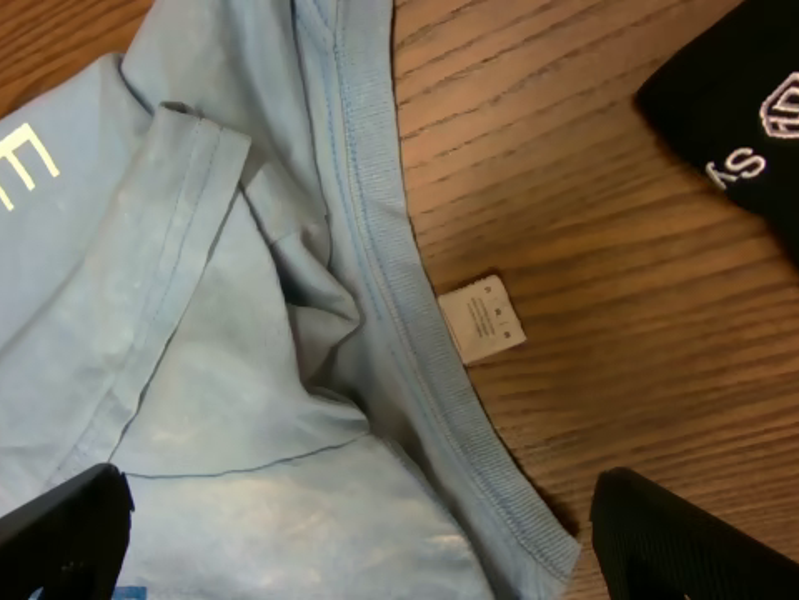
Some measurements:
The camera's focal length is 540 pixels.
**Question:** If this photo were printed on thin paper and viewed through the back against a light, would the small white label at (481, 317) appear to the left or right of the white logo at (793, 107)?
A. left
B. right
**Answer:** B. right

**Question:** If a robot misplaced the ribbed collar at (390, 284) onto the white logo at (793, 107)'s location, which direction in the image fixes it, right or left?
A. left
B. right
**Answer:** A. left

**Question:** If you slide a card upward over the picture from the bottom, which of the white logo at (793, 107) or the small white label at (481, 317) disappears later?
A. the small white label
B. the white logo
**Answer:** B. the white logo

